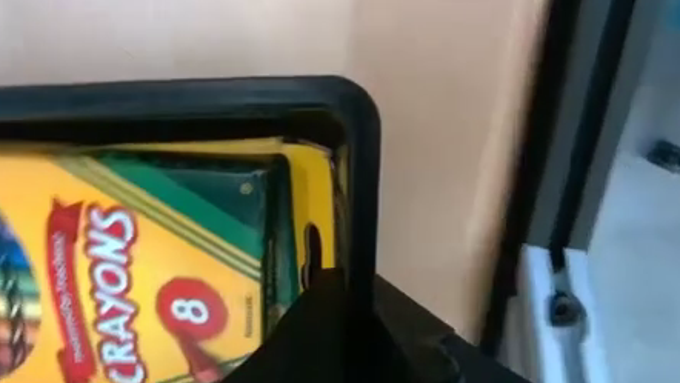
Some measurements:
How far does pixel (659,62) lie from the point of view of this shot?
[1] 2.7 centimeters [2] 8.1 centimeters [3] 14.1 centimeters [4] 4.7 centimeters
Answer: [3] 14.1 centimeters
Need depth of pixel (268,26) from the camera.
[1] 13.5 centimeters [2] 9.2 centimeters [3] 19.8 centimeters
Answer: [1] 13.5 centimeters
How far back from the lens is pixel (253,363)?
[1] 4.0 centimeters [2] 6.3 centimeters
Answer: [2] 6.3 centimeters
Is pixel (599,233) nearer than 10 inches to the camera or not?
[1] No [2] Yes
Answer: [2] Yes
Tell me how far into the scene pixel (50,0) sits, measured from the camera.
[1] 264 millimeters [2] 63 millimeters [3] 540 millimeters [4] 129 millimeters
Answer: [4] 129 millimeters
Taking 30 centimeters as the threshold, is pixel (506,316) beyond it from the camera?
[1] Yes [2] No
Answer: [2] No
